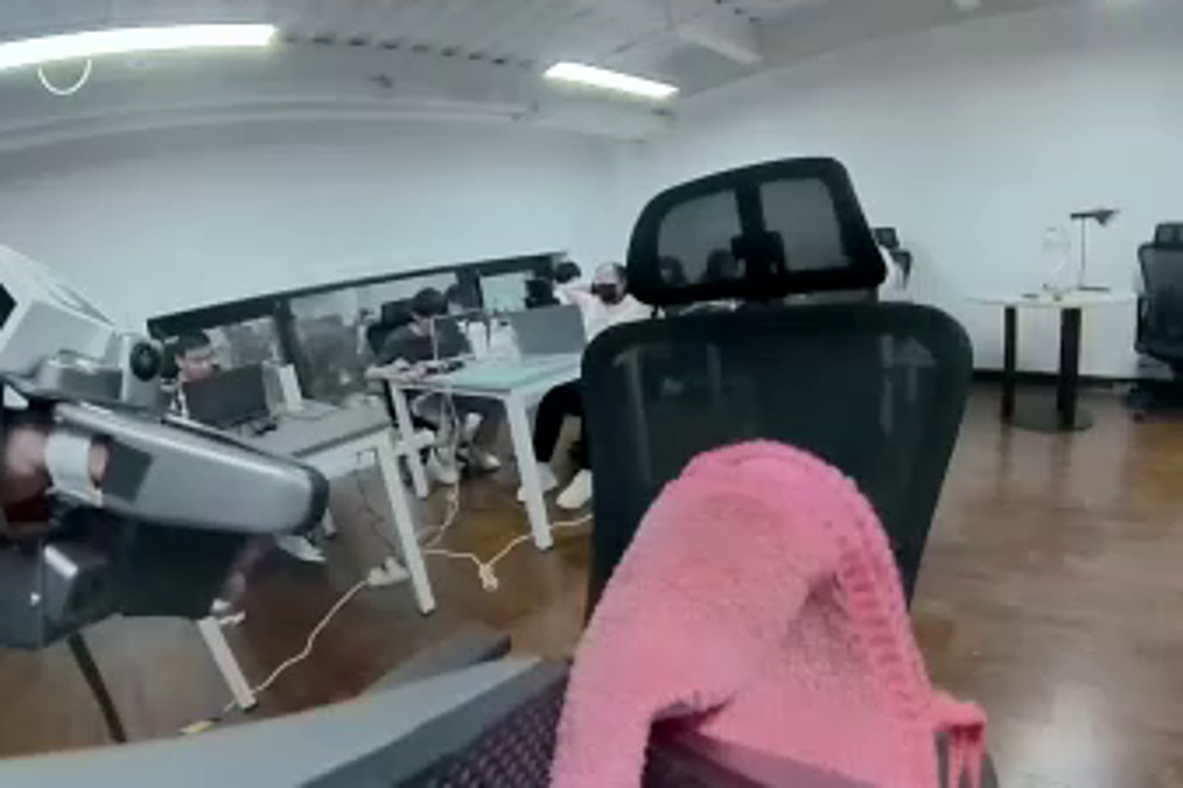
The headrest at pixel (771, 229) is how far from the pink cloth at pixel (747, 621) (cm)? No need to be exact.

~61cm

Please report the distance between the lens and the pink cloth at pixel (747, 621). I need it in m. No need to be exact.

~0.10m

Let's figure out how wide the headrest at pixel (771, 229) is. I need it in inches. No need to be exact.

~6in

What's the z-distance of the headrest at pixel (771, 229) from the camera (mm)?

~608mm

